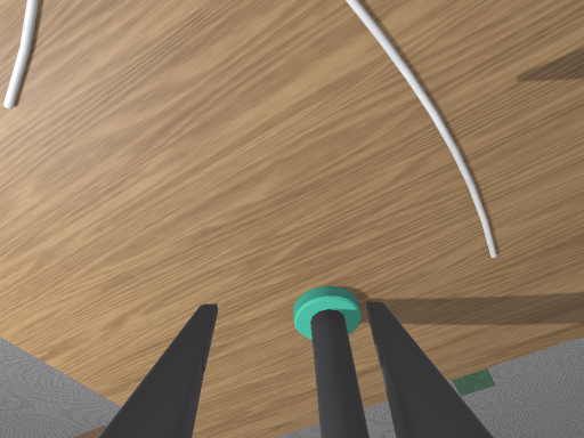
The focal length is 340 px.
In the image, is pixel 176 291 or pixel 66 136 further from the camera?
pixel 176 291

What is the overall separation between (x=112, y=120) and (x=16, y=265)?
0.24 meters

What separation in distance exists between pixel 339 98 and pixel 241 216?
0.16 metres

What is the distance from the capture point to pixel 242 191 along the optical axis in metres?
0.36

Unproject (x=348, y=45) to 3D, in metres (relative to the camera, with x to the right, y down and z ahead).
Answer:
(0.048, -0.147, 0.288)

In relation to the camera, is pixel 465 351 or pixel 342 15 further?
pixel 465 351

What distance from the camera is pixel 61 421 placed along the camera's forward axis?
206.6 cm

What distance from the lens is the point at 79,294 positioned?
1.435ft

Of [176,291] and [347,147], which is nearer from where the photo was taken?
[347,147]

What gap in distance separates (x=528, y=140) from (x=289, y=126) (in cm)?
24.1

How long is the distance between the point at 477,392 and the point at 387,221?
2.20 metres

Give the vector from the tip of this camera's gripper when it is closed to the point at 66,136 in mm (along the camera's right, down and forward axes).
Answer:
(-213, -116, 176)

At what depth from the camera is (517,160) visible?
35.4cm

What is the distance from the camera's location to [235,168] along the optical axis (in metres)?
0.35

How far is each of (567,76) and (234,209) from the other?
13.40 inches

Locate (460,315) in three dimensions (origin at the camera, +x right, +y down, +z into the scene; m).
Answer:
(0.239, 0.137, 0.485)

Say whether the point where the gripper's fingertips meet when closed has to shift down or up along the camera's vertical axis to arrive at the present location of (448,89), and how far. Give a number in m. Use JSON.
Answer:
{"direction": "up", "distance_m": 0.156}

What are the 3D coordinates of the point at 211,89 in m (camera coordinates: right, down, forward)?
(-0.072, -0.115, 0.304)

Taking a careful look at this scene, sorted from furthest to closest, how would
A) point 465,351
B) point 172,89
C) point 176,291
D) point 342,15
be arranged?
point 465,351, point 176,291, point 172,89, point 342,15

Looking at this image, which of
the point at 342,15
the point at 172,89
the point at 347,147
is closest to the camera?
the point at 342,15

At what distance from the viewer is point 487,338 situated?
1.695 feet

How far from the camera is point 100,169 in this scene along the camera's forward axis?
1.125 ft

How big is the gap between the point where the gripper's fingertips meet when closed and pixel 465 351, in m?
0.50

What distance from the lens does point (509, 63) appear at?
0.30 m

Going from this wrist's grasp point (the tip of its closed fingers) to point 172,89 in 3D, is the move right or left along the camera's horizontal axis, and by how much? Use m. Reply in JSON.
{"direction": "left", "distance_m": 0.106}

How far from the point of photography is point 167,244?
39.8cm

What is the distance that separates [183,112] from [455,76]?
24.9 cm
